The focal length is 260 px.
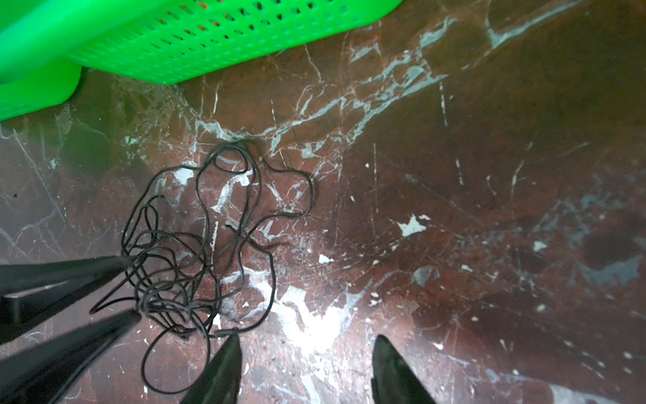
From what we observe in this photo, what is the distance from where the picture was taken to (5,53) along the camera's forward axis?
0.294 ft

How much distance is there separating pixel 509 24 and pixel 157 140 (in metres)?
0.23

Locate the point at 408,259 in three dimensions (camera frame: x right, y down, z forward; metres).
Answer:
(0.043, 0.028, 0.136)

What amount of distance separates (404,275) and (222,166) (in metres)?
0.13

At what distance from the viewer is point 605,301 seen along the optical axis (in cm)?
11.4

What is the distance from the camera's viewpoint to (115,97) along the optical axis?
208 mm

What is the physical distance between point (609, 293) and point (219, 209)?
19.7 cm

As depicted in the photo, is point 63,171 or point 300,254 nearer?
point 300,254

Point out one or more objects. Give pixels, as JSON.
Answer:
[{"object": "black cable", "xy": [168, 281]}]

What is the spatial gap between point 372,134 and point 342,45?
0.05 m

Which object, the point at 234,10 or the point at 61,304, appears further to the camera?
the point at 61,304

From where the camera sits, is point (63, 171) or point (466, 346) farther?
point (63, 171)

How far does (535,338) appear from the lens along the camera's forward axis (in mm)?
120

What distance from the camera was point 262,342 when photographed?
0.522ft

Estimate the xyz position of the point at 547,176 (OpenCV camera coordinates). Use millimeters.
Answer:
(97, -11, 120)

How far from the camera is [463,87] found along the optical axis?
0.13m

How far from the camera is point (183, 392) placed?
177 millimetres

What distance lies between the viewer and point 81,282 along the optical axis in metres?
0.13
